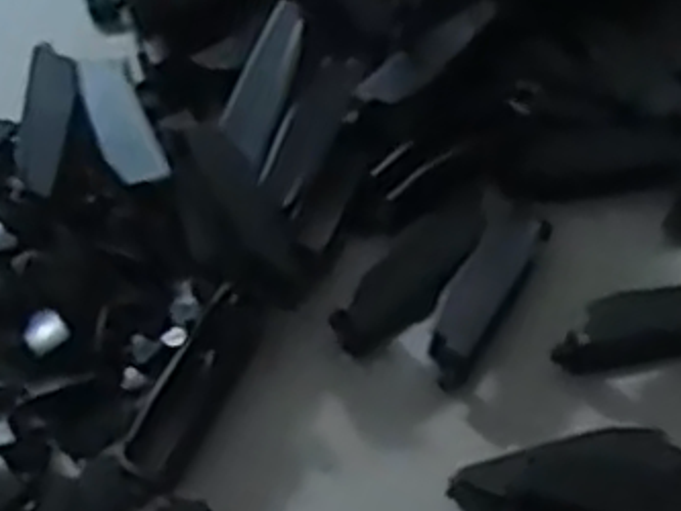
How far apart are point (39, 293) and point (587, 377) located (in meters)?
0.18

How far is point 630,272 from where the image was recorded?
0.42 metres

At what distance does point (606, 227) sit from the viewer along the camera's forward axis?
429mm

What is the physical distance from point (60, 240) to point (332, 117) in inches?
4.03

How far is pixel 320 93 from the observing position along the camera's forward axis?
421 millimetres

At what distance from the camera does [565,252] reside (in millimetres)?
422

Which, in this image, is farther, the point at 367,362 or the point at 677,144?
the point at 677,144

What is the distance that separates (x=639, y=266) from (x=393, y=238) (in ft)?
0.29

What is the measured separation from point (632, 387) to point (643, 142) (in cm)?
9.6

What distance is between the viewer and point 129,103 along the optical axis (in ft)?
1.42

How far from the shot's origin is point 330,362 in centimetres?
38.9

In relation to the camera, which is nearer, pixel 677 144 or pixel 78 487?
pixel 78 487

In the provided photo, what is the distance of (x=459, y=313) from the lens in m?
0.39

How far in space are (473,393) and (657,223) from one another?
0.10m

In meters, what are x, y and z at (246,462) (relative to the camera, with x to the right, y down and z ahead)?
(-0.029, 0.064, 0.369)

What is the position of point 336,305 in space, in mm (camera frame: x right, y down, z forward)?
(-1, 16, 393)

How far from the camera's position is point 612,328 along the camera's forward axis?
39.2cm

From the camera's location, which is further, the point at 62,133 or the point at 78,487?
the point at 62,133

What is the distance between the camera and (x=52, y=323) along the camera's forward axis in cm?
39.2

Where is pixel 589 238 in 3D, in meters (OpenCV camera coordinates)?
(0.087, -0.006, 0.426)

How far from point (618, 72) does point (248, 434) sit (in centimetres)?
19.2
